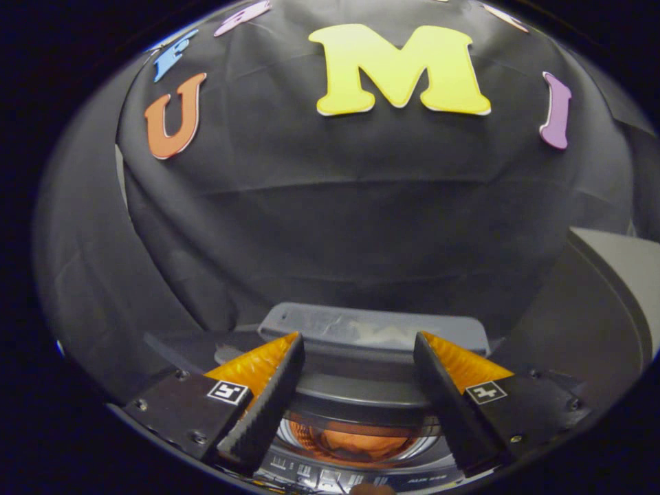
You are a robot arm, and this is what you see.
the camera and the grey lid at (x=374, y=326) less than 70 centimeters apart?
Yes

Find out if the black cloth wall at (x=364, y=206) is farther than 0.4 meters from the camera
Yes

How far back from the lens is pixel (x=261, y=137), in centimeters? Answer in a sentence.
The depth of pixel (x=261, y=137) is 43.7 centimeters.

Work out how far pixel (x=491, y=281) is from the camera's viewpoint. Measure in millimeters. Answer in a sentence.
Pixel (x=491, y=281) sits 528 millimeters from the camera.

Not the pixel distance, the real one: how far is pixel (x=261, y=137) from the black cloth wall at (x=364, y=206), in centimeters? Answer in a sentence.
The segment joining pixel (x=261, y=137) and the black cloth wall at (x=364, y=206) has a length of 31.1 centimeters.

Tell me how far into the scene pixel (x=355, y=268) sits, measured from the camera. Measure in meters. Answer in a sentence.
Pixel (x=355, y=268) has a depth from the camera of 0.603 meters.

